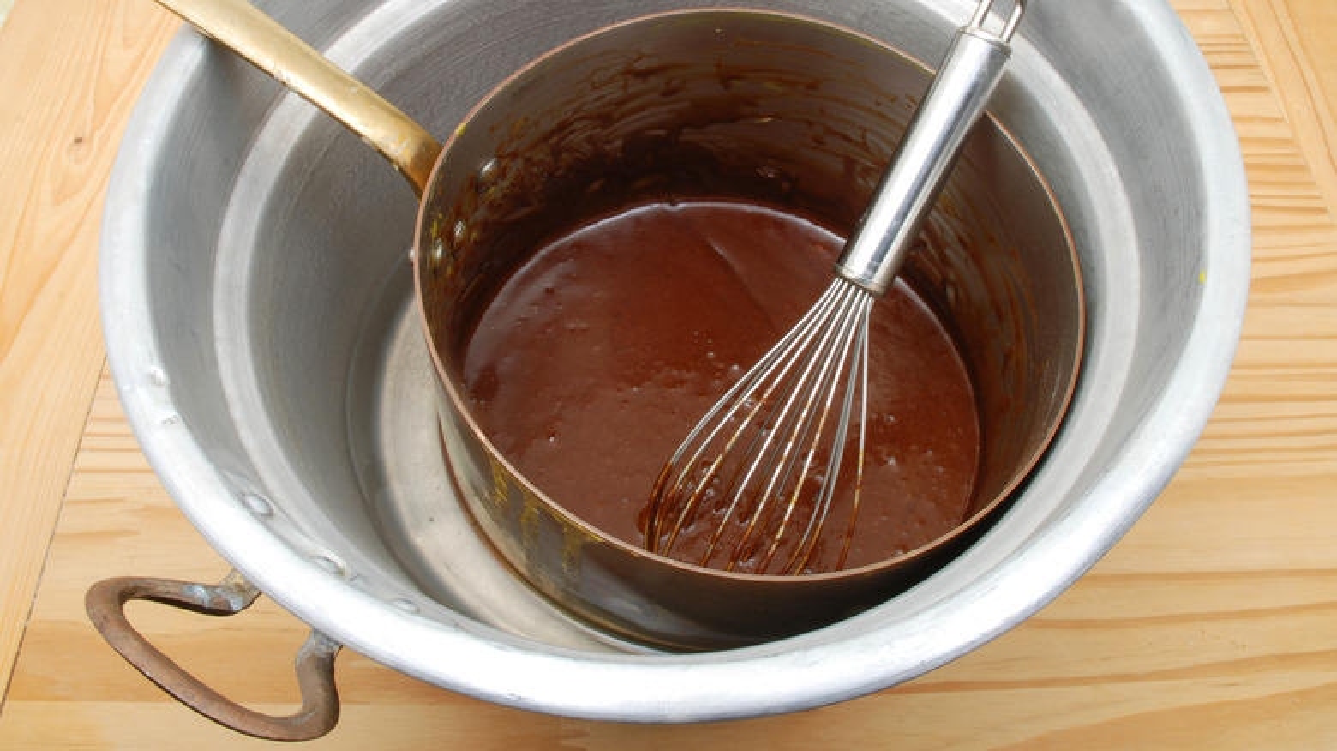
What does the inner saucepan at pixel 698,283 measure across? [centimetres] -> It measures about 20.1 cm.
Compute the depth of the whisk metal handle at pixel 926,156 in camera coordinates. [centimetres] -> It's 32.3 cm away.
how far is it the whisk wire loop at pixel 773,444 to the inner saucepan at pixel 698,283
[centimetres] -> I get 6.7 cm.
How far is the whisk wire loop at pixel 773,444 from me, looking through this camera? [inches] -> Somewhere near 14.9 in.
